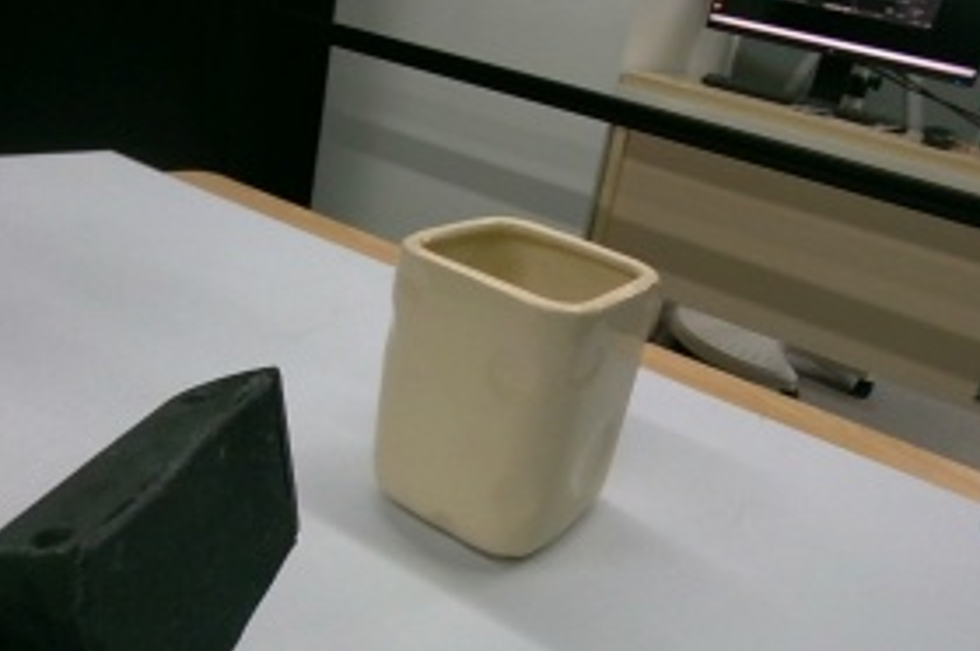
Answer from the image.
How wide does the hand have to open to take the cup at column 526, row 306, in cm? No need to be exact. It's about 9 centimeters across.
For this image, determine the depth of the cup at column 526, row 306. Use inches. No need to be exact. Roughly 9 inches.
